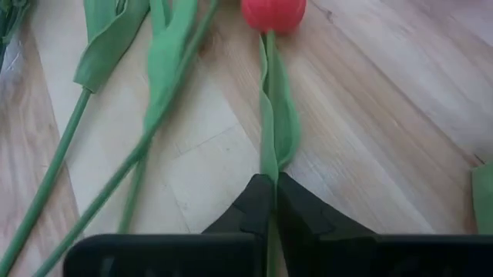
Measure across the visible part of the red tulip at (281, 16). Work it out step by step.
Physical span ≈ 2.8 cm
Edge pixels: (243, 16), (303, 16)
Span in pixels = 303 − 243 = 60 px
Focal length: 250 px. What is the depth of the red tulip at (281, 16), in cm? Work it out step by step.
Depth = focal length × physical span ÷ span in pixels = 250 × 2.8 ÷ 60 = 11.7 cm
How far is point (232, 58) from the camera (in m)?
0.126
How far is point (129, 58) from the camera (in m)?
0.134
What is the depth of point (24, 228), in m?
0.104
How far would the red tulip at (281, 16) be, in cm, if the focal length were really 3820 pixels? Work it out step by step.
Depth = focal length × physical span ÷ span in pixels = 3820 × 2.8 ÷ 60 = 178.3 cm
